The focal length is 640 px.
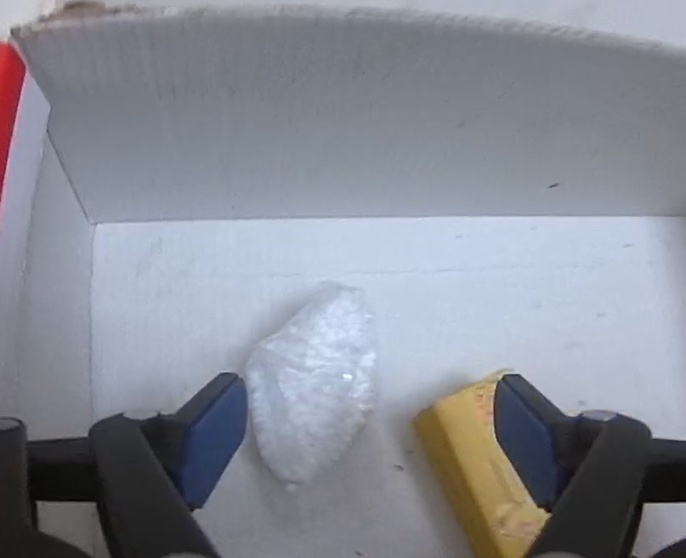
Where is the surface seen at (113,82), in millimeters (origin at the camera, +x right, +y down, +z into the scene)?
(-62, -52, 156)

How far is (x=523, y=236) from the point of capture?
0.827ft

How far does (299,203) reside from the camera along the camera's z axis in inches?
9.05

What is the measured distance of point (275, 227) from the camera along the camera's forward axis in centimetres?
23.8

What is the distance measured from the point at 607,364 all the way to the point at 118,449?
204mm

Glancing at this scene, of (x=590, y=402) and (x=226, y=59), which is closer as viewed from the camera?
(x=226, y=59)

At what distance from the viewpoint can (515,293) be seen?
9.59 inches

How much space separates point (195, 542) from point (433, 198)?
0.607ft

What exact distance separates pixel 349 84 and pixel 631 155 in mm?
113

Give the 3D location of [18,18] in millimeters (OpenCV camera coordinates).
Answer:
(-158, -122, 257)

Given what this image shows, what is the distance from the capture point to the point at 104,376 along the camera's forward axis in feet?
0.69

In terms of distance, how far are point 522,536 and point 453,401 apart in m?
0.05

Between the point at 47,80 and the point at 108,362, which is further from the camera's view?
the point at 108,362

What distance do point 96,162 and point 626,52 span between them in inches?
6.48

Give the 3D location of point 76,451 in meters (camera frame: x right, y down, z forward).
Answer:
(-0.043, 0.028, 0.093)

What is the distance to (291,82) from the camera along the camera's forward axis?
6.58 inches

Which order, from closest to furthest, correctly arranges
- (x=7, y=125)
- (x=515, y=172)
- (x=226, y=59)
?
(x=7, y=125), (x=226, y=59), (x=515, y=172)

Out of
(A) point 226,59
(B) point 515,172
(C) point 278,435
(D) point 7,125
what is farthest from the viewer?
(B) point 515,172

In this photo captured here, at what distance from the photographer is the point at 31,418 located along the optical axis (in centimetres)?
14.1

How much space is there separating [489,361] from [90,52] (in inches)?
6.76

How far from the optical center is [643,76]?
0.560ft

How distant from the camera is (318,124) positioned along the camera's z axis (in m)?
0.19
